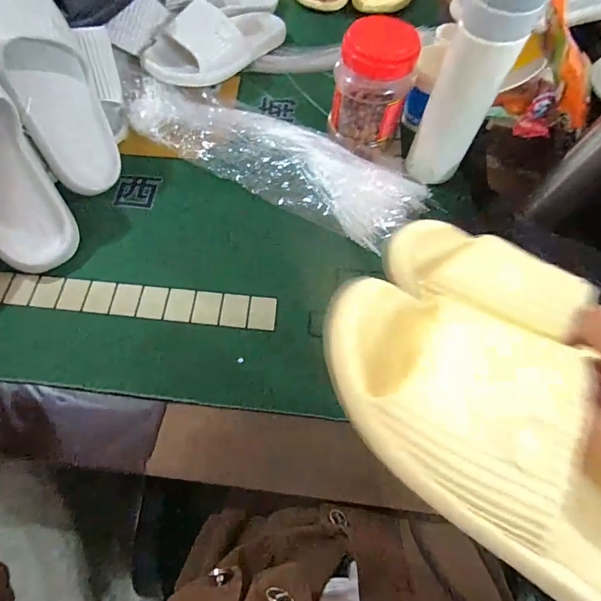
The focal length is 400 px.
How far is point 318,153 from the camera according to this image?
1.715 feet

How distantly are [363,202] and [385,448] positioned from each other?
1.125ft

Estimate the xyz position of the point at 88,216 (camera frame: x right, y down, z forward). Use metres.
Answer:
(-0.263, -0.104, 0.471)

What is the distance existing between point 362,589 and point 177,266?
35.4 cm

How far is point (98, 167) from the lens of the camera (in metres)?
0.485

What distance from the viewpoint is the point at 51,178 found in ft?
1.458

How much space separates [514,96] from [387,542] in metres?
0.527

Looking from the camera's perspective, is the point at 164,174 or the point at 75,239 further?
the point at 164,174

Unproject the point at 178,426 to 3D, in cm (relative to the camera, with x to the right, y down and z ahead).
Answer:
(-12.1, 12.2, 38.5)

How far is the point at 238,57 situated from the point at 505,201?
421 mm

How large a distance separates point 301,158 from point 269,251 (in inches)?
5.49

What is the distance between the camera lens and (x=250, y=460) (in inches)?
15.23

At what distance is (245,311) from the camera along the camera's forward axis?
1.454ft

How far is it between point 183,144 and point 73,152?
137 millimetres

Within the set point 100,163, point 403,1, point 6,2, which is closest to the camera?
point 6,2

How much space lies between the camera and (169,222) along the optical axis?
1.607 ft

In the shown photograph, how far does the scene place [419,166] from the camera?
52.1 centimetres

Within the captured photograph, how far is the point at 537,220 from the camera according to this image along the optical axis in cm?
52.1

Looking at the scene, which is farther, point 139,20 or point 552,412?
point 139,20

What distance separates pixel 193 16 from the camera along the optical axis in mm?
532

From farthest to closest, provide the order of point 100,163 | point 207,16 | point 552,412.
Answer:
point 207,16, point 100,163, point 552,412

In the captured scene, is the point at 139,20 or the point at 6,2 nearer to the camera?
the point at 6,2

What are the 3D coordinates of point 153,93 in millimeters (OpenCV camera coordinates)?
(-206, -289, 535)
